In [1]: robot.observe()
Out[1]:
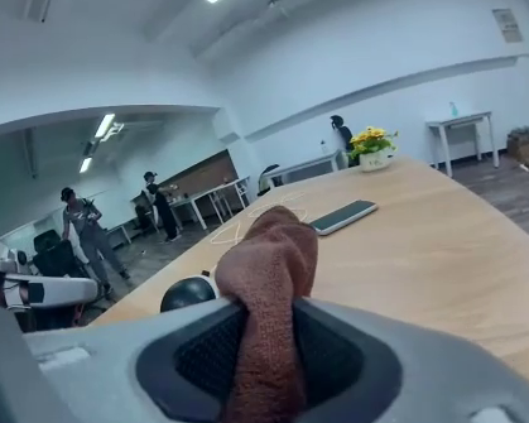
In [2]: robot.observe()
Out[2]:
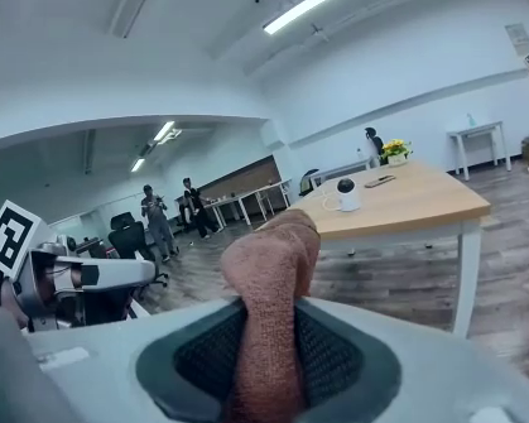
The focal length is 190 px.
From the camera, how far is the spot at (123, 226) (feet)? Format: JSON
{"value_ft": 7.2}
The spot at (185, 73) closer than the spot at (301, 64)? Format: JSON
{"value": true}
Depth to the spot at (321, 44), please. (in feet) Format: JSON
{"value_ft": 9.0}
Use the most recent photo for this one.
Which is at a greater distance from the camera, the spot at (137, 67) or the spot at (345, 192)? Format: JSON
{"value": "spot at (137, 67)"}
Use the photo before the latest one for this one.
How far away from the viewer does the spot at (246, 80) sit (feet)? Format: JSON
{"value_ft": 9.5}
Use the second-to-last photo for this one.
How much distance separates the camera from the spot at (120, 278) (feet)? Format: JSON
{"value_ft": 9.3}
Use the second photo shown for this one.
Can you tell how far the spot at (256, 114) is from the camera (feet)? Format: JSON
{"value_ft": 11.1}
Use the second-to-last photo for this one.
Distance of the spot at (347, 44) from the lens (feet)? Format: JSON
{"value_ft": 6.7}
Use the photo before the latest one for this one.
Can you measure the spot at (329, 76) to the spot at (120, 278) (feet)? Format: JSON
{"value_ft": 15.5}
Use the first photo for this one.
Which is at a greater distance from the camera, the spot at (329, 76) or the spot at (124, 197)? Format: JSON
{"value": "spot at (124, 197)"}
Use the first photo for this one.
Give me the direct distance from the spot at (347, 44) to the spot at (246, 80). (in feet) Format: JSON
{"value_ft": 5.7}
